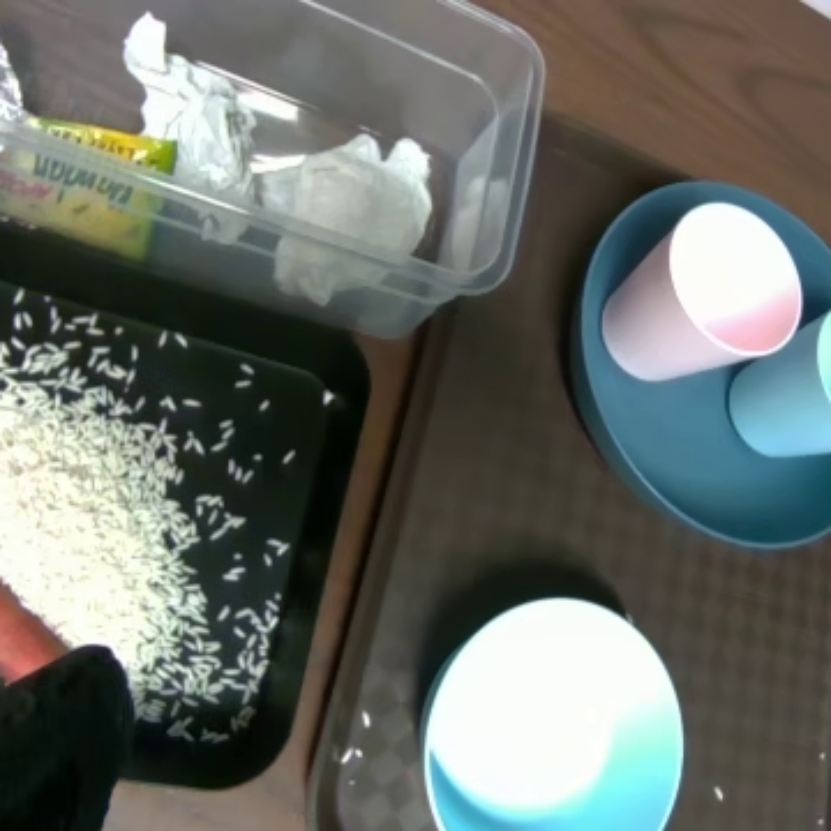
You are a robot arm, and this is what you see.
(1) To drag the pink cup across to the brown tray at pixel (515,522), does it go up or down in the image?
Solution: down
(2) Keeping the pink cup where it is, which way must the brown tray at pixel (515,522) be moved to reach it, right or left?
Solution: right
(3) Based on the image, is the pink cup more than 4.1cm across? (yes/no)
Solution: yes
